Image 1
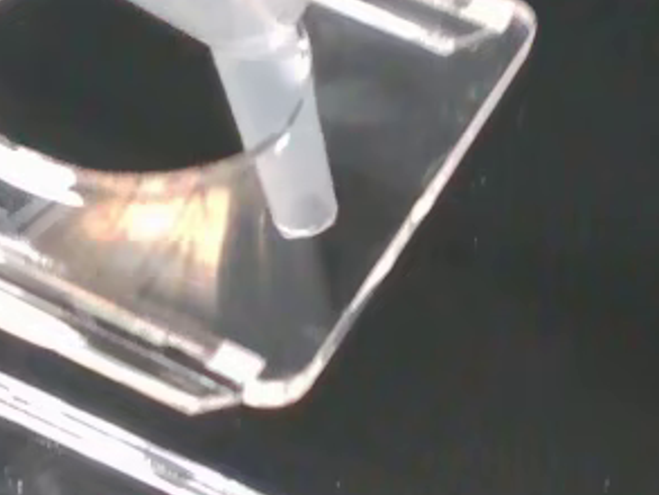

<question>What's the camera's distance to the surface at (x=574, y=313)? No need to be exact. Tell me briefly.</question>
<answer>Estimated at 39 cm.</answer>
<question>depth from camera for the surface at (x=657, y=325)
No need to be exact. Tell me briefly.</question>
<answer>Close to 39 cm.</answer>
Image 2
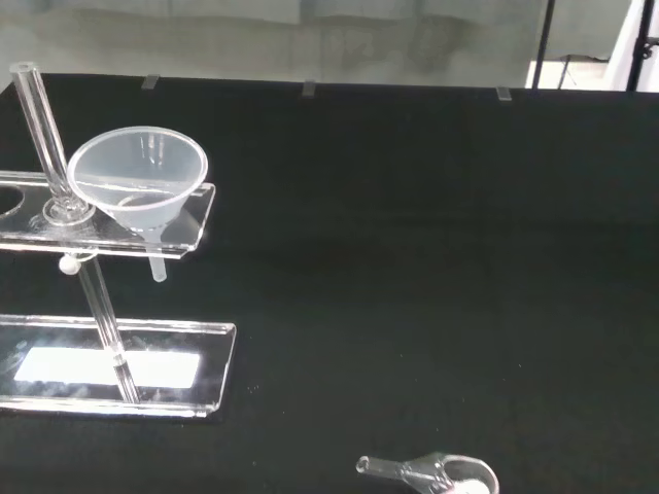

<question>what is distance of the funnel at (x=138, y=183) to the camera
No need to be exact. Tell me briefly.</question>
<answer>Roughly 47 cm from the viewpoint.</answer>
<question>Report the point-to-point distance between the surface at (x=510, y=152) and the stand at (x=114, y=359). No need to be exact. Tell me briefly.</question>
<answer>Roughly 56 cm in a straight line.</answer>
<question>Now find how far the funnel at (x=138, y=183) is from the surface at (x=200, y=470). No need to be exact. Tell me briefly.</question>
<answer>Somewhere around 23 cm.</answer>
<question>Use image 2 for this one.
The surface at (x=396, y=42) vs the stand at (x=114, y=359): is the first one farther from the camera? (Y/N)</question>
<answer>Y</answer>
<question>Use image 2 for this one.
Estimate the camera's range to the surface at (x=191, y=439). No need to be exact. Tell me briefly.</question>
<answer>Estimated at 51 cm.</answer>
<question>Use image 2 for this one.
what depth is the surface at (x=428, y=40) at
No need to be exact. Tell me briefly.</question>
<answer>It's roughly 110 cm from the lens.</answer>
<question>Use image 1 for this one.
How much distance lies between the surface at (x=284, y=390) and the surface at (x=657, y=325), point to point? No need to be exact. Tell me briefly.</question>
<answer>Straight line: 26 cm.</answer>
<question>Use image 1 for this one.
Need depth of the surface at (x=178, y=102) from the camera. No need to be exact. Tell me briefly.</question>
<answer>Close to 17 cm.</answer>
